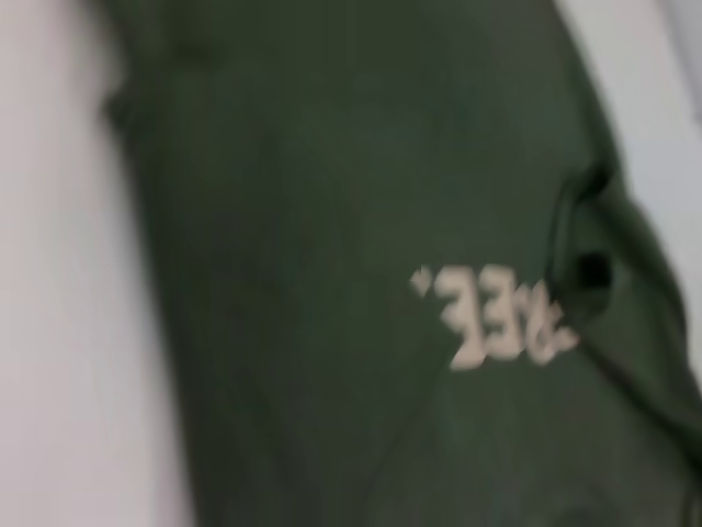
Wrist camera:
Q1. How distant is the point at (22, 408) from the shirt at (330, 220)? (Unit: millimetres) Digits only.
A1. 159

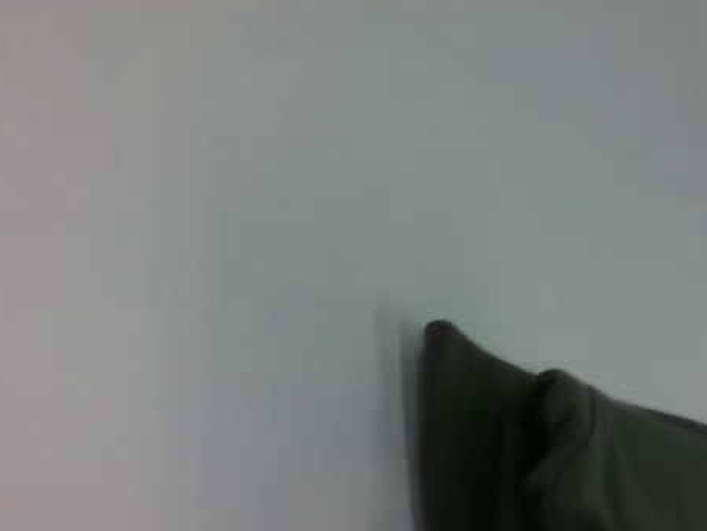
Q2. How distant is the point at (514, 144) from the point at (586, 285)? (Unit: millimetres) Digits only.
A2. 65

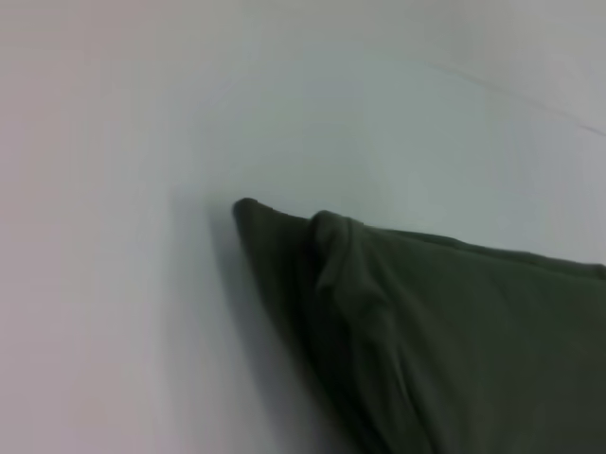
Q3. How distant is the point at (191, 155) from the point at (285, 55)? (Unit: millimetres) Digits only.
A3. 103

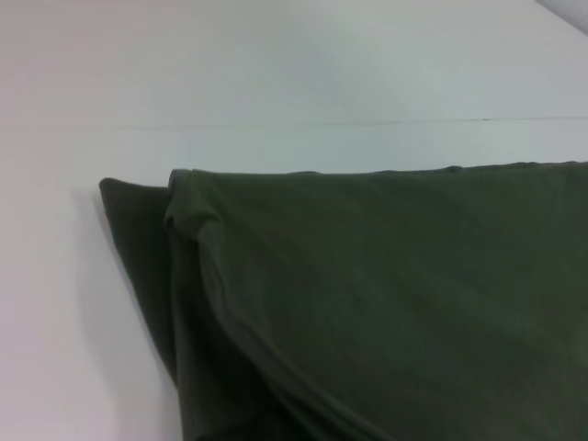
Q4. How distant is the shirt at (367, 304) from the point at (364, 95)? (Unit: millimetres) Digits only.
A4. 256

